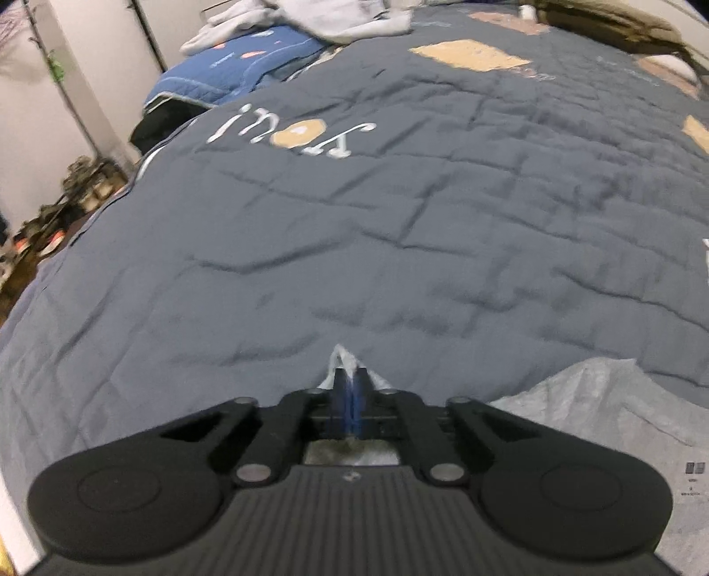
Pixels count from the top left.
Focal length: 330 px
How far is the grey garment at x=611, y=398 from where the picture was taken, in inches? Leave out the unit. 5.0
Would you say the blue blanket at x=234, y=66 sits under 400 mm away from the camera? no
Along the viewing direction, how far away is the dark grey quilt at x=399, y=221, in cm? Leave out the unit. 23.6
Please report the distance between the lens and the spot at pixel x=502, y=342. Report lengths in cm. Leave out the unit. 17.3
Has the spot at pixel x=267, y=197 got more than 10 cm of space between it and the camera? yes
